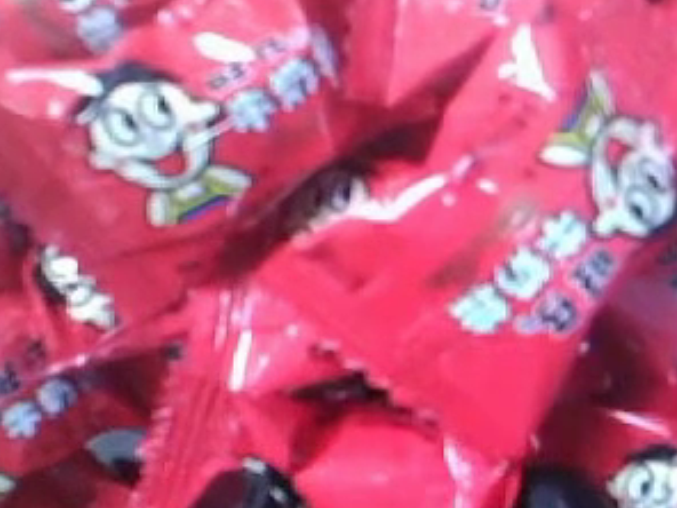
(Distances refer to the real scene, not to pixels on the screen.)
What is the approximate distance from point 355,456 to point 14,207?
0.146 ft

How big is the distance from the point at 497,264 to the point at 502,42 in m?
0.021

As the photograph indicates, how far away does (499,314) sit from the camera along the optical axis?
0.337ft

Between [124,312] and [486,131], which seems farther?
[124,312]

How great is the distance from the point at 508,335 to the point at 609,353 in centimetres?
2.3

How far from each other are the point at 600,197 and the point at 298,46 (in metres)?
0.033

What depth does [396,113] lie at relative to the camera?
114 mm

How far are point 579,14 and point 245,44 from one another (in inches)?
1.27

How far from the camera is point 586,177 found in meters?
0.099

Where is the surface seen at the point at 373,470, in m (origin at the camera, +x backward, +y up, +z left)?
(-0.108, -0.021, -0.003)

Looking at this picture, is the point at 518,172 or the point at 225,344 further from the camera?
the point at 225,344

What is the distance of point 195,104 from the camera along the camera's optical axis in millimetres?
111

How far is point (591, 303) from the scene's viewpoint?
0.336ft

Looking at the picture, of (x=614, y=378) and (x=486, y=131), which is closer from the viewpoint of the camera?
(x=486, y=131)

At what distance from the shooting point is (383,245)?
105 mm

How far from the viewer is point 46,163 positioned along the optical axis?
11.4cm

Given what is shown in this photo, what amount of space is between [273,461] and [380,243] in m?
0.025

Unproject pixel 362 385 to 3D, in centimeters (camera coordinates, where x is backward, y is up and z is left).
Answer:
(-11.5, -1.3, -0.2)

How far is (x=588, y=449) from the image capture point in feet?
0.390

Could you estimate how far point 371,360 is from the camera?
10.8cm

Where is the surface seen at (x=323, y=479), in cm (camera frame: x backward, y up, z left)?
(-10.8, -2.2, 0.1)
